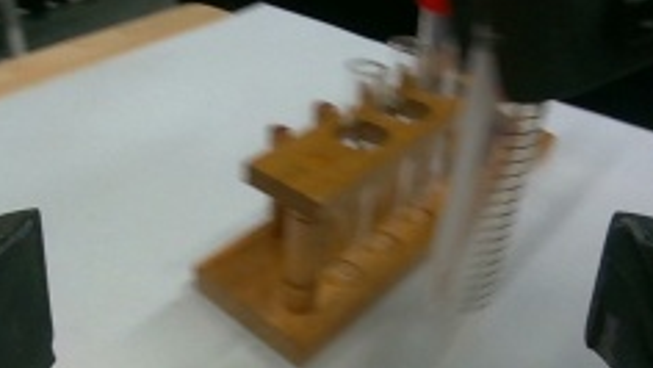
Looking at this photo, what's the depth of the held tube at (480, 217)? (Unit: centimetres)
The estimated depth of the held tube at (480, 217) from the camera is 13.7 cm.

Looking at this photo, what's the depth of the surface at (568, 59)? (Unit: centimetres)
The estimated depth of the surface at (568, 59) from the camera is 10.9 cm.

Looking at this photo, what's the depth of the wooden rack at (327, 244)? (Unit: centimetres)
The estimated depth of the wooden rack at (327, 244) from the camera is 23.7 cm.

Looking at this photo, what's the depth of the surface at (363, 170)? (Unit: centimetres)
The estimated depth of the surface at (363, 170) from the camera is 21.5 cm.

Looking at this photo, what's the depth of the surface at (383, 59)? (Unit: centimetres)
The estimated depth of the surface at (383, 59) from the camera is 51.0 cm.

Looking at this photo, what's the depth of the surface at (289, 319)? (Unit: centimetres)
The estimated depth of the surface at (289, 319) from the camera is 24.6 cm.

Which one is closer to the lens, the surface at (148, 81) or the surface at (197, 261), in this image?
Between the surface at (148, 81) and the surface at (197, 261), the one more in the foreground is the surface at (197, 261).

